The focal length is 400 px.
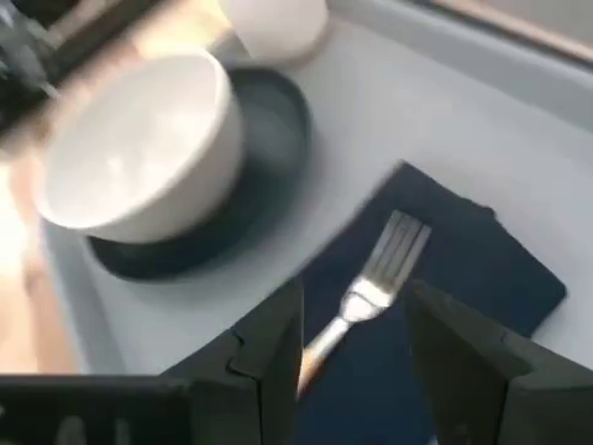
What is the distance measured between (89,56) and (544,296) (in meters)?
0.587

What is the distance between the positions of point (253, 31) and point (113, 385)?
0.352 m

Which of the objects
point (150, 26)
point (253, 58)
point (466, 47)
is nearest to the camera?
point (466, 47)

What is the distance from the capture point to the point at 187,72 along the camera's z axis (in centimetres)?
29.9

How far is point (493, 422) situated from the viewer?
0.061 meters

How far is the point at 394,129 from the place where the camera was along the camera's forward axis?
0.289 meters

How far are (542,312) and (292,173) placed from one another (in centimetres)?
17.0

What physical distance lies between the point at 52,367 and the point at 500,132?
1.180 ft

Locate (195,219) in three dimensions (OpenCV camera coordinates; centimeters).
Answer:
(-6.5, -0.2, 26.7)

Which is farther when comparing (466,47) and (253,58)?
(253,58)

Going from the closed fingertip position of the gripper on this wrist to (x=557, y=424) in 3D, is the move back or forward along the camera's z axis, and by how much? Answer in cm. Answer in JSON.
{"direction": "back", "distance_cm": 6.1}

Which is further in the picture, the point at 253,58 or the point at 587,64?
the point at 253,58

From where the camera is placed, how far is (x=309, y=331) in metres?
0.230

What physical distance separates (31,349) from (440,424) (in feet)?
1.138

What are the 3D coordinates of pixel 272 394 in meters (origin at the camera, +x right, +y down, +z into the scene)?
(-0.004, 0.029, 0.068)

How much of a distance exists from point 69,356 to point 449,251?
0.281m

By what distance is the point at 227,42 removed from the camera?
39.9 centimetres

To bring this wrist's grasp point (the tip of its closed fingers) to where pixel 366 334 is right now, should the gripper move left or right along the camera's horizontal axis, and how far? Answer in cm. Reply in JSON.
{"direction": "right", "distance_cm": 2.2}

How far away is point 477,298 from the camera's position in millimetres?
194

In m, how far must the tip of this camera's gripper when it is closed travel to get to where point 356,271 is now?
0.131

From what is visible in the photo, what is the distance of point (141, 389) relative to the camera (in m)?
0.036

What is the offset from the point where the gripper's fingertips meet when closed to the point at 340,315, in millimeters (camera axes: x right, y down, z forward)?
(9, 33, 119)

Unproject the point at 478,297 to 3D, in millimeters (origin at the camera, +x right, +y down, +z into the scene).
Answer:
(90, 37, 194)

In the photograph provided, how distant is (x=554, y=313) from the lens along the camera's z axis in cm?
19.0

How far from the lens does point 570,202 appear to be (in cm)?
21.3

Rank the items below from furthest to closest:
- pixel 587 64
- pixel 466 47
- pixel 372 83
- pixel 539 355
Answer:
pixel 372 83, pixel 466 47, pixel 587 64, pixel 539 355

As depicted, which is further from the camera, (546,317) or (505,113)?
(505,113)
